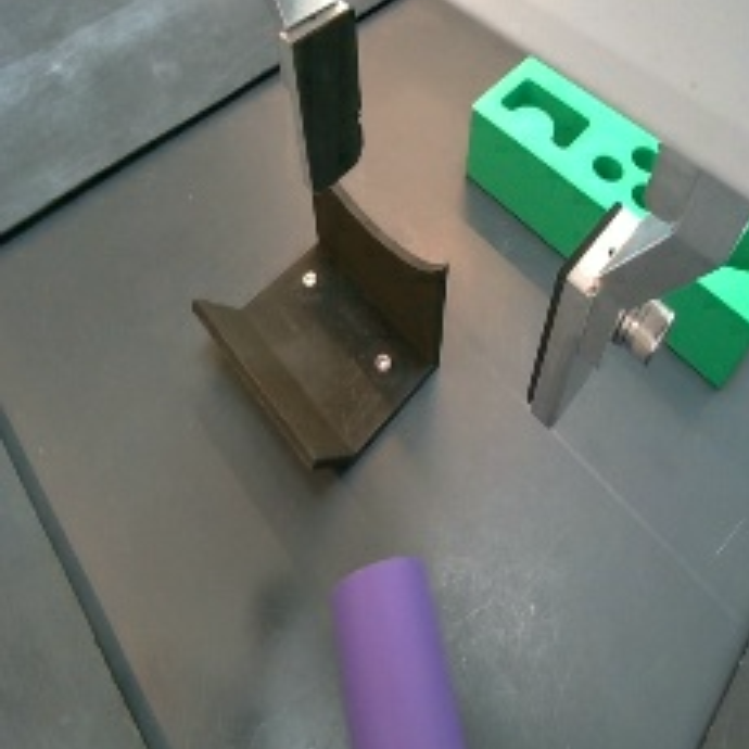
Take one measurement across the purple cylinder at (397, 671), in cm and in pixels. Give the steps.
Real size ≈ 4.6 cm
Opposite edges: (343, 680), (443, 665)
Size in pixels = √((443 − 343)² + (680 − 665)²) = 101 px
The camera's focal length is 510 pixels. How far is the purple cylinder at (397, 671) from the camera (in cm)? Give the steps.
Depth = focal length × real size ÷ size in pixels = 510 × 4.6 ÷ 101 = 23.2 cm
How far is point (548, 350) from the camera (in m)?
0.129
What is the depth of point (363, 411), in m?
0.320
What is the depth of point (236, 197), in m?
0.411
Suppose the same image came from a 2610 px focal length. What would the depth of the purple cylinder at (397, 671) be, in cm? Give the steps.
Depth = focal length × real size ÷ size in pixels = 2610 × 4.6 ÷ 101 = 118.9 cm
